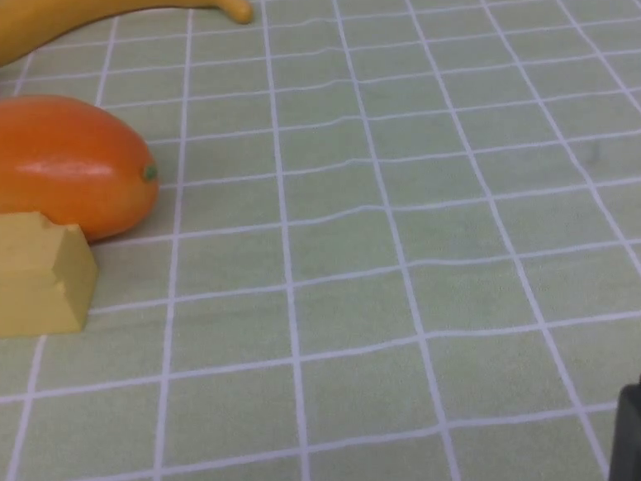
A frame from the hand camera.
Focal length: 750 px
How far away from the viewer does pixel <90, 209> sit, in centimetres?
Around 30.8 cm

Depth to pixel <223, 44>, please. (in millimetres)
Around 467 mm

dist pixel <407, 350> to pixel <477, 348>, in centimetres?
Around 2.6 cm

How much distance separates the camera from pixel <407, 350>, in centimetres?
Around 27.5 cm

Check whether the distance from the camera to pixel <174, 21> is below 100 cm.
Yes

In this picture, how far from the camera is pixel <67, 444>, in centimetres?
Around 25.9 cm

